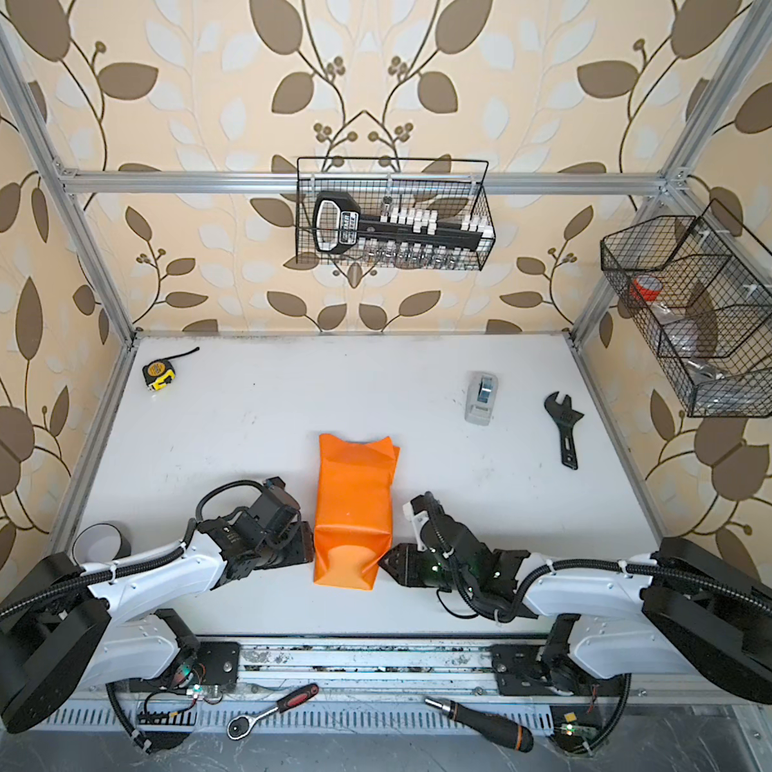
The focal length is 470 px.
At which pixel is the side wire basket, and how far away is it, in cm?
(707, 300), 81.3 cm
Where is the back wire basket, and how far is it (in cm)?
(351, 213), 83.2 cm
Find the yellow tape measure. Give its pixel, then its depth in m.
(157, 374), 1.102 m
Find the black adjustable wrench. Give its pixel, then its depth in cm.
(563, 412), 105.8 cm
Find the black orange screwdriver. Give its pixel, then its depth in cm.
(506, 733), 68.1 cm
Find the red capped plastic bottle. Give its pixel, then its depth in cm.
(647, 287), 89.1 cm
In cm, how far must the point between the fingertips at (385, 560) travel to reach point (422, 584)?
10.3
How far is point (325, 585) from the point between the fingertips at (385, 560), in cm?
11.8
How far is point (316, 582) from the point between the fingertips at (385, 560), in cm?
13.1
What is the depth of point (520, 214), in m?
0.993
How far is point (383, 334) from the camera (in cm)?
126.4
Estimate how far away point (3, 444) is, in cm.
81.0
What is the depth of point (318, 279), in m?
1.136
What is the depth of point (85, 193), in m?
0.977
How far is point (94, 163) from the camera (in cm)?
92.3
